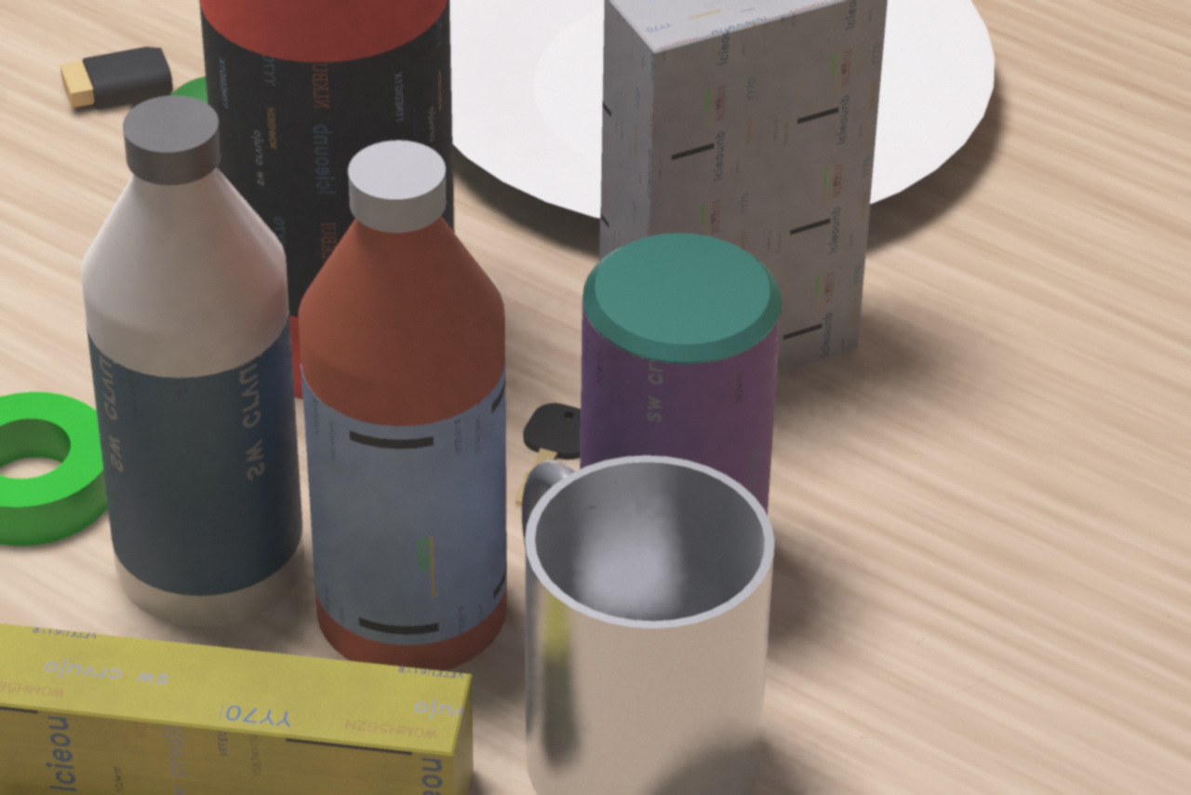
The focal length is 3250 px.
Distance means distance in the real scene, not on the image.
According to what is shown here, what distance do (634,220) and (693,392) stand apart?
4.69 inches

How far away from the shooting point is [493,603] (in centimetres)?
110.9

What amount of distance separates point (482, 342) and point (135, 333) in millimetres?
112

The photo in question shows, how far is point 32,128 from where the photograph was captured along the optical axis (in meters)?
1.34

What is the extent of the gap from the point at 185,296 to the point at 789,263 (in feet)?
0.84

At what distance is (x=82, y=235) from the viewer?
50.66 inches

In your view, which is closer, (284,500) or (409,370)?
(409,370)

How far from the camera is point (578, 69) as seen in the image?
1.37 meters

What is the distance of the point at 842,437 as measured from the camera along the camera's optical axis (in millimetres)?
1202

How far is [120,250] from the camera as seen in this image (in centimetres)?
103.7

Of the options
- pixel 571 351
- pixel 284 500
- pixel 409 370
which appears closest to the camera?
pixel 409 370

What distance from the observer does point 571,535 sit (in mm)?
1051

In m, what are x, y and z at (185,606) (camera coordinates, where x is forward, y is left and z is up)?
(1.118, 0.141, -0.072)

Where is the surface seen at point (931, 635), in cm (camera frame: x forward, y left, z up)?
(112.6, -11.6, -8.2)

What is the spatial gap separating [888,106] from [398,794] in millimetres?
437

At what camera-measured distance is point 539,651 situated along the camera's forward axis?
1.02 meters

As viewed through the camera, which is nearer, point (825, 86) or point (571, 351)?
point (825, 86)

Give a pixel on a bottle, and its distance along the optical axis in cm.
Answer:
[405, 425], 103.3 cm
